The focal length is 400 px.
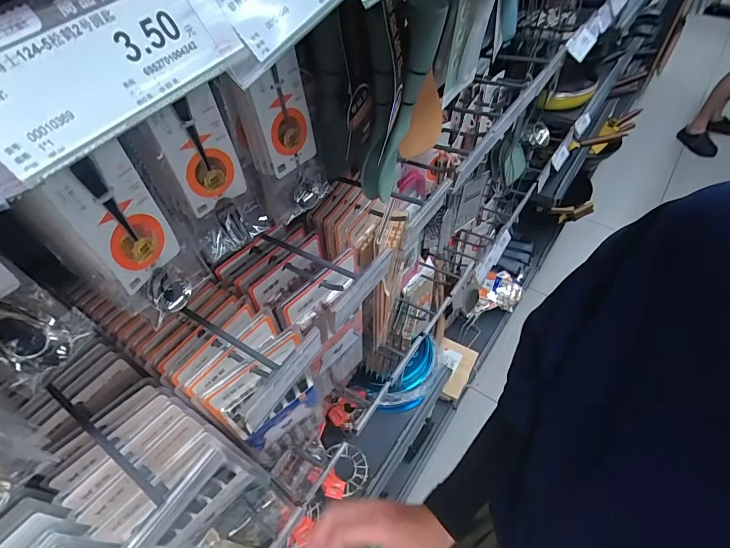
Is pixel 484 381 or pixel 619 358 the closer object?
pixel 619 358

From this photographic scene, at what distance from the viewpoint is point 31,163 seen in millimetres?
125

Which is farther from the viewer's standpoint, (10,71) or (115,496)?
(115,496)

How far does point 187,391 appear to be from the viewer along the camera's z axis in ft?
1.357

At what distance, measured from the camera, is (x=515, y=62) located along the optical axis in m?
0.829

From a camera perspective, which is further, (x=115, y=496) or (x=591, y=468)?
(x=115, y=496)

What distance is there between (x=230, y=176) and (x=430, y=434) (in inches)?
50.78

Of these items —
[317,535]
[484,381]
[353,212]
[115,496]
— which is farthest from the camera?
[484,381]

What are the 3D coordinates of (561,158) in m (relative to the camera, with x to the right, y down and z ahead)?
(0.629, -0.368, 1.296)

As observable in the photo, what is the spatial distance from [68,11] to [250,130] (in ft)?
0.860

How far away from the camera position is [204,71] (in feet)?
0.519

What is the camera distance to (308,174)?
0.447m

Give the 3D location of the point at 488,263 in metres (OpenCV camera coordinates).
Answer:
(0.306, -0.026, 1.004)

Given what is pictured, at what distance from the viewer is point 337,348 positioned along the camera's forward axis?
1.992 feet

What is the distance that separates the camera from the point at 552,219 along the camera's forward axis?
2021 mm

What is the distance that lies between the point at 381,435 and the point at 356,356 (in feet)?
1.743

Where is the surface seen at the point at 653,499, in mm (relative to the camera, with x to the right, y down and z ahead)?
(219, 171, 306)

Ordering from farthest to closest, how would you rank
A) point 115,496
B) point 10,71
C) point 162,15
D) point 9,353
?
point 115,496 → point 9,353 → point 162,15 → point 10,71

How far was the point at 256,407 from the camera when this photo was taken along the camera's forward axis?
1.111ft

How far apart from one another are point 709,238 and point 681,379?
0.110 m

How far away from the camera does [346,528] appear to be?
0.399 metres

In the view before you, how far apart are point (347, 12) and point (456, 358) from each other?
1434 mm

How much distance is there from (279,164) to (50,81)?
28.6cm
